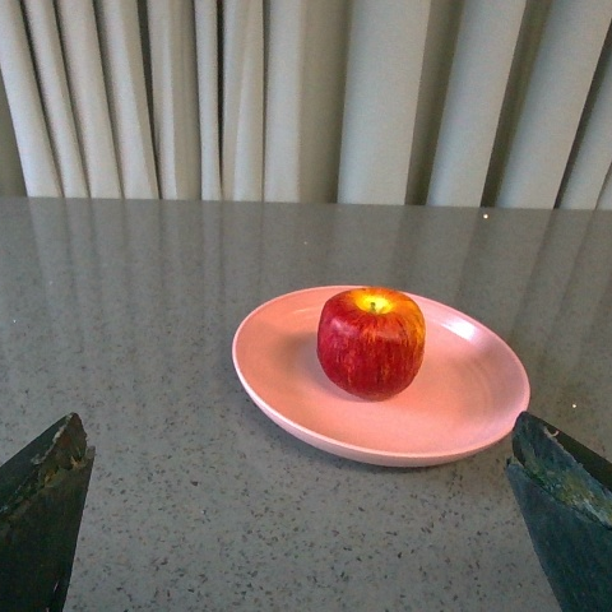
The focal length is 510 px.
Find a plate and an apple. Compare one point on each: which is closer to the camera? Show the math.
Plate: pixel (462, 404), depth ≈ 33.5 cm
Apple: pixel (370, 341), depth ≈ 30.2 cm
Comparison: 30.2 < 33.5
Closer: apple
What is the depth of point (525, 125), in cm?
67.5
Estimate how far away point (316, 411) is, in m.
0.329
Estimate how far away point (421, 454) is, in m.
0.267
